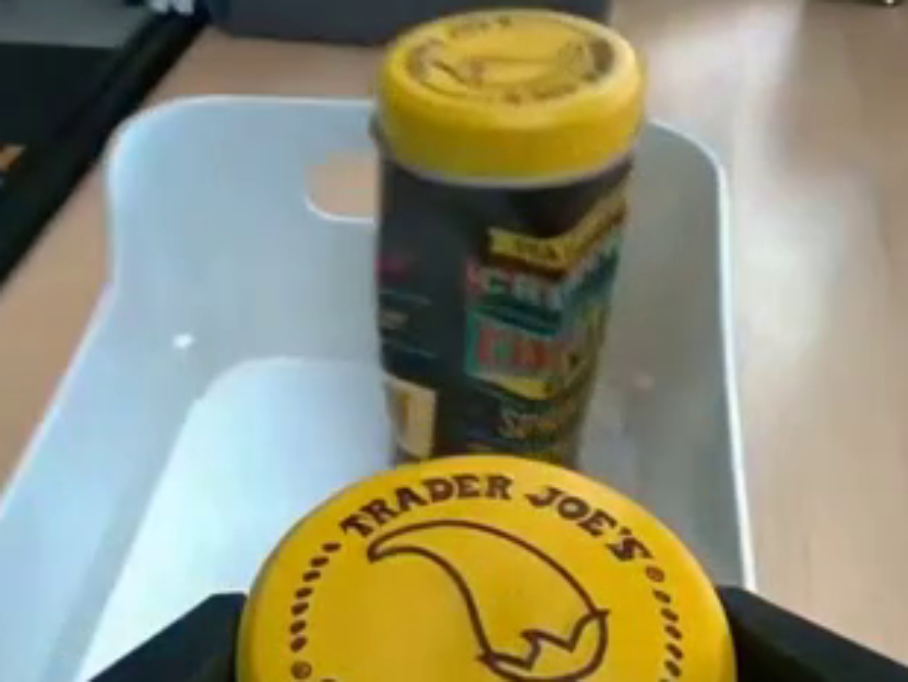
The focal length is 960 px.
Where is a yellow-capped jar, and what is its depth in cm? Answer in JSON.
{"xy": [506, 130], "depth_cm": 16.3}
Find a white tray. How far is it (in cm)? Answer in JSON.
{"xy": [213, 424], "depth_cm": 27.0}
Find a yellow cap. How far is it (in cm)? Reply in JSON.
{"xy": [486, 648], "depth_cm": 8.9}
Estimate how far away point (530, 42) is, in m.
0.18
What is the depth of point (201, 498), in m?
0.25
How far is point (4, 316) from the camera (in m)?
0.31
